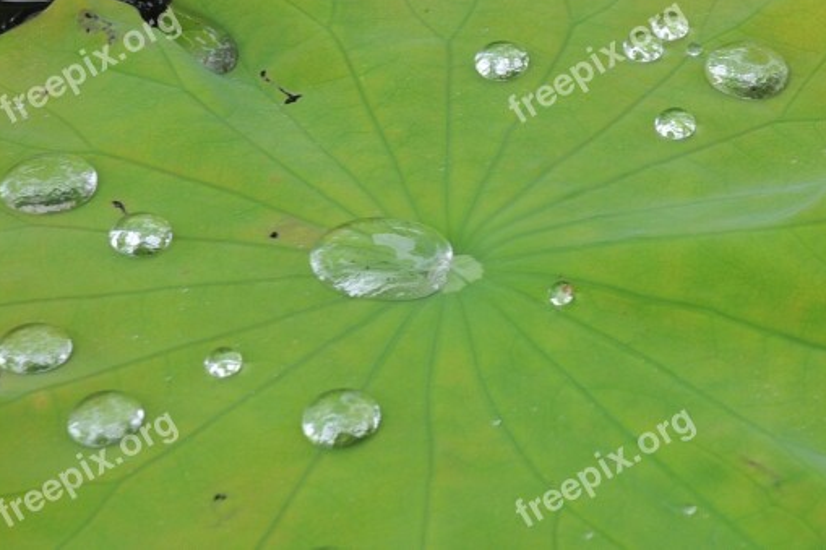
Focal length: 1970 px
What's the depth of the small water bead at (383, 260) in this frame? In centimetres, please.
Somewhere near 39.6 centimetres.
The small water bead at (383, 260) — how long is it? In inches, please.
My estimate is 1.1 inches.
